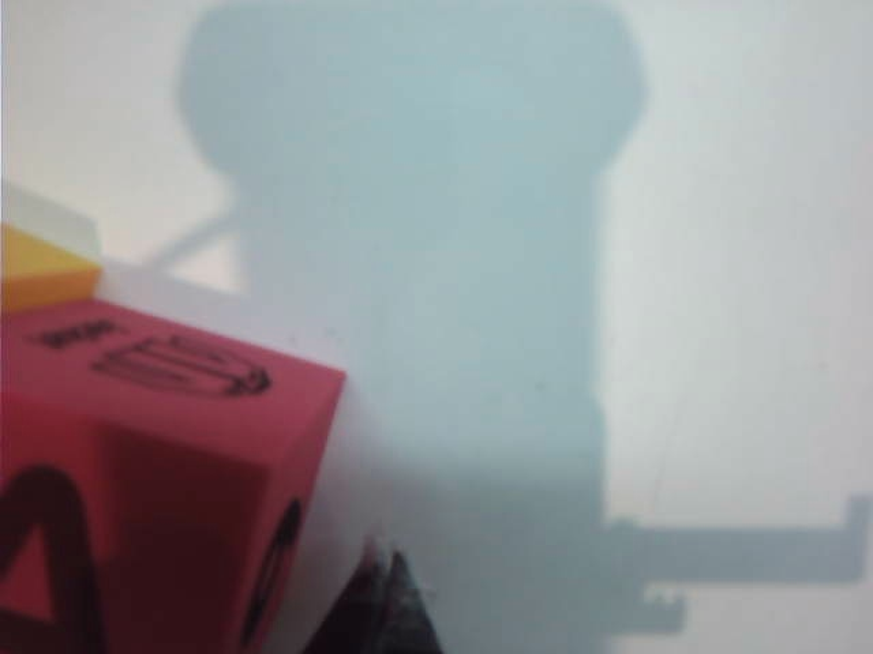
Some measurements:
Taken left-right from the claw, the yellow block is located 0.06 m to the left.
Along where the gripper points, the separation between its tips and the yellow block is 0.03 m.
